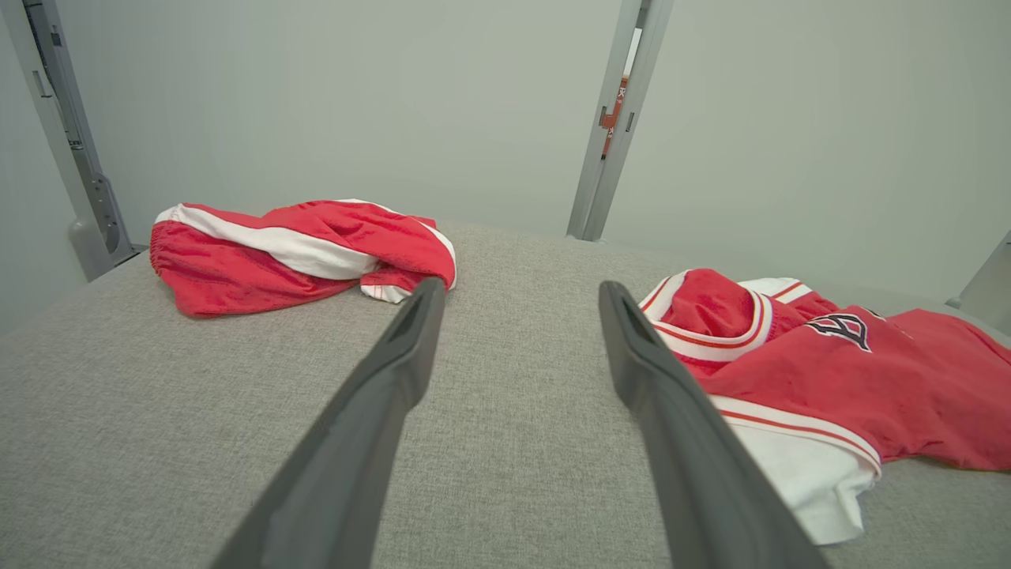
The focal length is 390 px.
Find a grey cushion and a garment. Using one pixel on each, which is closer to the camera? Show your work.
Grey cushion: pixel (163, 404), depth ≈ 21.1 cm
Garment: pixel (240, 263), depth ≈ 28.3 cm
Depths: 21.1 < 28.3
Closer: grey cushion
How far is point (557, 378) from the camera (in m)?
0.266
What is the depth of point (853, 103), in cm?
68.1
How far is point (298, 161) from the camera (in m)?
0.752
